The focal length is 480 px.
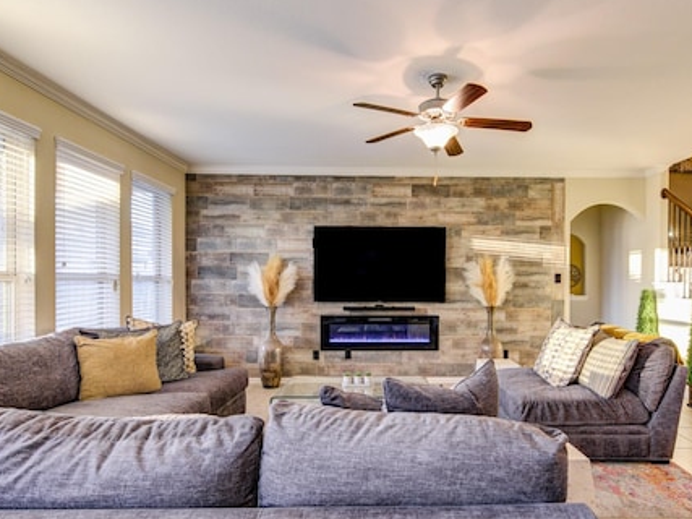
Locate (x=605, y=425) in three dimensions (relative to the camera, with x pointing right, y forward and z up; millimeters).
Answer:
(1789, 3126, -1145)

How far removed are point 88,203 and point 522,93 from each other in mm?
3495

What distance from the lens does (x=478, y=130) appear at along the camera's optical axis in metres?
4.28

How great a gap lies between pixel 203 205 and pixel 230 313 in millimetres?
1360

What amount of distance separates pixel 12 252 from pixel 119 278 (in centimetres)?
125

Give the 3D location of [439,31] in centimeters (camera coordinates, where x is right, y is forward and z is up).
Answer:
(51, 259, 120)

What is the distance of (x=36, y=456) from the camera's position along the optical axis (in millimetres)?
1191

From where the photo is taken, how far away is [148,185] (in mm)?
5196

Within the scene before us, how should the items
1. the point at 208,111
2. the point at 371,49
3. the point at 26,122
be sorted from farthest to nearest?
the point at 208,111 → the point at 26,122 → the point at 371,49

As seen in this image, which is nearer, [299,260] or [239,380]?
[239,380]

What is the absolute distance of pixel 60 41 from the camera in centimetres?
302

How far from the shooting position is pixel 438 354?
19.0ft

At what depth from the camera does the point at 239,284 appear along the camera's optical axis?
607 cm

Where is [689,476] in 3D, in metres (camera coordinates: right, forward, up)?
(2.25, 2.90, -1.42)

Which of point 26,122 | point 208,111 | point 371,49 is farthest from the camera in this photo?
point 208,111

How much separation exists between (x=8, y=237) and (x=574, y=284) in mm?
7133

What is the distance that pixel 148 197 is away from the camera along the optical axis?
17.5ft

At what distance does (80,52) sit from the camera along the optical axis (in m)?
3.16

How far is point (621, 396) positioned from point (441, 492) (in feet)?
8.88

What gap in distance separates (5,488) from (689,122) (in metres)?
4.83

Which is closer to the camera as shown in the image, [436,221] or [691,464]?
[691,464]

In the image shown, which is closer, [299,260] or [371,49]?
[371,49]

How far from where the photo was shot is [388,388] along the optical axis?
1.67 metres
